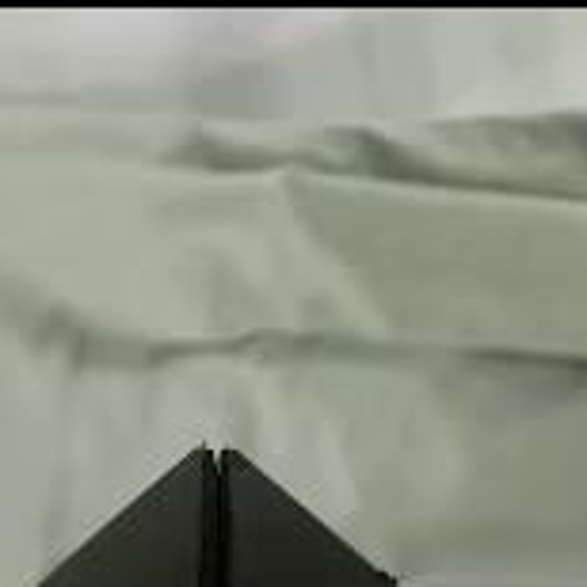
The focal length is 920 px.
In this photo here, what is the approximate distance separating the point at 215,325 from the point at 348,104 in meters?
0.104

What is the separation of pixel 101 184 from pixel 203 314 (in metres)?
0.059

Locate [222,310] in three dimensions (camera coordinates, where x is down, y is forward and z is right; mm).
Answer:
(6, 329, -25)

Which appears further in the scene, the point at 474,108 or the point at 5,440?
the point at 474,108

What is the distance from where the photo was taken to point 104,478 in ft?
0.984

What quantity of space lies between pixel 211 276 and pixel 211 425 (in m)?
0.053

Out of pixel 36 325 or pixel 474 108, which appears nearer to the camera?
pixel 36 325

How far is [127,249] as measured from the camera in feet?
1.001

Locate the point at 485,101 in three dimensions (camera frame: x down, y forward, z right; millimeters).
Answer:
(-83, 407, 83)

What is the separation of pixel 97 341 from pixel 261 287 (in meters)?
0.069

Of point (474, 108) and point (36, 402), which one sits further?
point (474, 108)

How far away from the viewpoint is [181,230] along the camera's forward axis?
1.042 ft

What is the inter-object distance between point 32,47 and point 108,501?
0.487 feet

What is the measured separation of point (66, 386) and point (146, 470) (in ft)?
0.139

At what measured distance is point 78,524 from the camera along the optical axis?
0.965ft

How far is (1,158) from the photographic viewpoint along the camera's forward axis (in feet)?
0.915

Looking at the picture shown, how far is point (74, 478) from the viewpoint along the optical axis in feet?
0.962

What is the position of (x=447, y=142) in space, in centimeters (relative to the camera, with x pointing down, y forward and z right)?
(-6.3, 39.3, 6.5)

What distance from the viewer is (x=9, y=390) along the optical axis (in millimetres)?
280

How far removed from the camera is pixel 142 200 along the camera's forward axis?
30.9 centimetres

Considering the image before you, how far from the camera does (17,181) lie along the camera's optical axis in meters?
0.282
